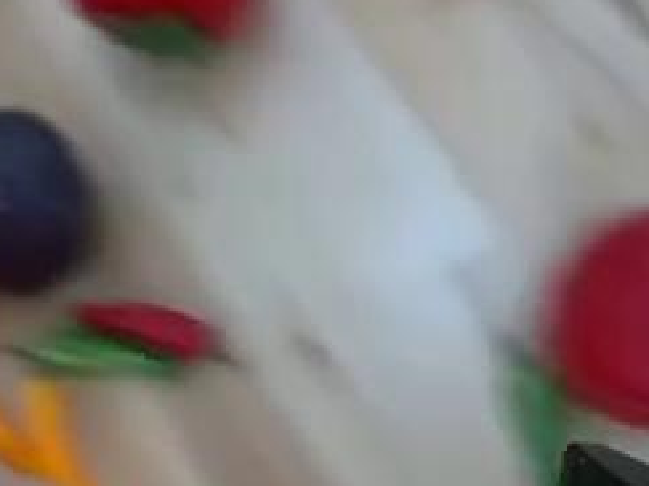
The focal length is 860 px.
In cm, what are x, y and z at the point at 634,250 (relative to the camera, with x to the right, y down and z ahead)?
(8.4, 0.3, 25.6)

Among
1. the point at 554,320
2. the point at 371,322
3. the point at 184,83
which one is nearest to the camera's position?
the point at 554,320

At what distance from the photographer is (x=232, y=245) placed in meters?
0.31

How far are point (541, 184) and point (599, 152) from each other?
0.85 inches

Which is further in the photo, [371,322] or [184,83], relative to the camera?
[184,83]

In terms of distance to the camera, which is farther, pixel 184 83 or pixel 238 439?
pixel 184 83

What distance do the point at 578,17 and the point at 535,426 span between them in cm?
14.0

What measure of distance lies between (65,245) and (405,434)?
5.09 inches

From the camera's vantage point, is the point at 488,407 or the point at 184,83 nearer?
the point at 488,407

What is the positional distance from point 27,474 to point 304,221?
0.437 ft

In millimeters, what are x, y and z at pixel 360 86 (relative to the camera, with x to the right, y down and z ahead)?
(11, -55, 319)

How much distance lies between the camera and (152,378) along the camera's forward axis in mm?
299

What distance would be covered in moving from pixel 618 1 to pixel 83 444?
0.24 metres

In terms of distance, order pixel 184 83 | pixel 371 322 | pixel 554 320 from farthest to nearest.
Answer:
pixel 184 83
pixel 371 322
pixel 554 320

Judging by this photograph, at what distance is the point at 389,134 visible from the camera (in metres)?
0.32

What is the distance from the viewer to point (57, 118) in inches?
12.74

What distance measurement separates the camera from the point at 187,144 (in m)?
0.32

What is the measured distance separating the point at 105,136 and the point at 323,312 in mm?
105

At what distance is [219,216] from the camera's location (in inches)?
12.27

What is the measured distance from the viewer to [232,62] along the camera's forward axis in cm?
32.4

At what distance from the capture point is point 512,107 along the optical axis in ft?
1.03

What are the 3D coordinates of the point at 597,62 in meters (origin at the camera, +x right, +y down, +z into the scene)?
(0.090, -0.060, 0.316)

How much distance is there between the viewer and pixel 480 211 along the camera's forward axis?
1.007ft
